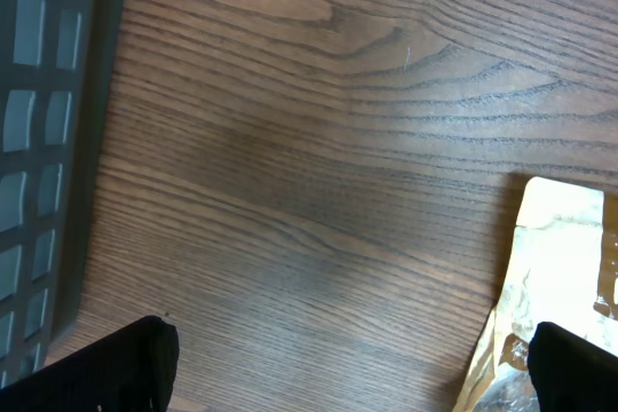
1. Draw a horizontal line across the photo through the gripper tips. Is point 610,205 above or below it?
above
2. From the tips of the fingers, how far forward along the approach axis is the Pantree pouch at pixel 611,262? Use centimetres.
9 cm
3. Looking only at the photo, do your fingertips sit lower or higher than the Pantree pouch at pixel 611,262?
lower
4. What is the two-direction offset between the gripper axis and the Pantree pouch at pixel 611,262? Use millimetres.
139 mm right, 40 mm down
